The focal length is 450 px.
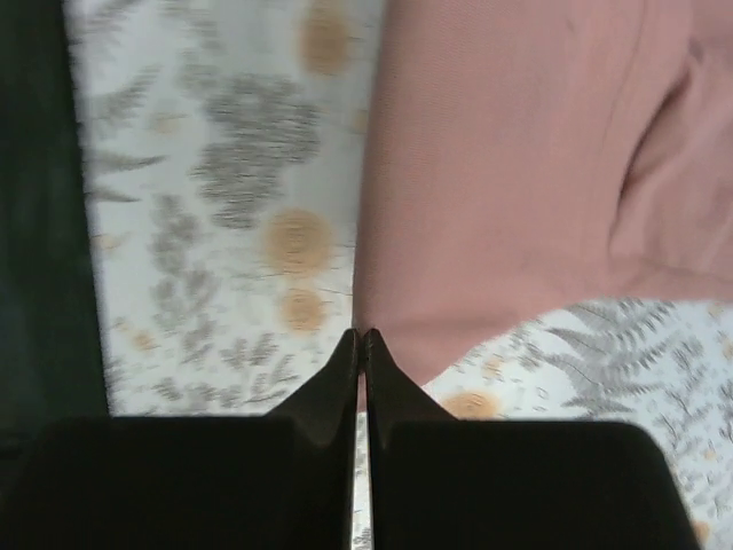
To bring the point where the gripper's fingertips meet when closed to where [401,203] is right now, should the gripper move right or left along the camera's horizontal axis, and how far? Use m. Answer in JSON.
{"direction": "right", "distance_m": 0.020}

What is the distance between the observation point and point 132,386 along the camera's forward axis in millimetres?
280

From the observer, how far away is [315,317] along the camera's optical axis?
27.7 cm

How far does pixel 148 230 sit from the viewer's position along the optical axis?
0.25 metres

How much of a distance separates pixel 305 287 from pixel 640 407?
0.877 ft

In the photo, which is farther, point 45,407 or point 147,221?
point 45,407

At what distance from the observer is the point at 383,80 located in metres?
0.23

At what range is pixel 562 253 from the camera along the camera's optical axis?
27.4 centimetres

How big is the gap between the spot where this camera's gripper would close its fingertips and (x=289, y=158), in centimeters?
13.1

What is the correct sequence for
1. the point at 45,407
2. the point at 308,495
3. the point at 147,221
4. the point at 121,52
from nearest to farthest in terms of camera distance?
the point at 308,495
the point at 121,52
the point at 147,221
the point at 45,407

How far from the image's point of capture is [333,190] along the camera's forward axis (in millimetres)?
250

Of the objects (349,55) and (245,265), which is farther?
(245,265)

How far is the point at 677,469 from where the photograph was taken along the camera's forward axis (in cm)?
36.2

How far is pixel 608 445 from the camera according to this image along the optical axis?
0.106 feet

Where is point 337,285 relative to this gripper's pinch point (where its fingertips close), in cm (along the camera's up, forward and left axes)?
(1.6, 12.1, 1.6)

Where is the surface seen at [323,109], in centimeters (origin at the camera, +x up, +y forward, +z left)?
(8.9, 23.3, 2.3)

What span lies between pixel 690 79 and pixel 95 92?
1.019ft

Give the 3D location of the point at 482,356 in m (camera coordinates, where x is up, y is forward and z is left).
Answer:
(-0.051, 0.301, -0.078)

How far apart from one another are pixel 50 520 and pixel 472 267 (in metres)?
0.25

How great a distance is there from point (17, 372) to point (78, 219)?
4.23 inches

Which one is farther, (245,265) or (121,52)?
(245,265)

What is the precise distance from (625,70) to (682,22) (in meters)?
0.04

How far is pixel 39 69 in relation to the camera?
213 millimetres

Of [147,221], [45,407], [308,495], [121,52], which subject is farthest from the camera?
[45,407]

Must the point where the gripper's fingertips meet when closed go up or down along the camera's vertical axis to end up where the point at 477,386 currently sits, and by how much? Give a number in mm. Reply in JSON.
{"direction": "down", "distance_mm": 54}

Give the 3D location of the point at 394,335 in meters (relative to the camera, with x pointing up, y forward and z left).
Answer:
(-0.034, 0.277, -0.017)

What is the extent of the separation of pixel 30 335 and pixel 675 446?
0.46 meters
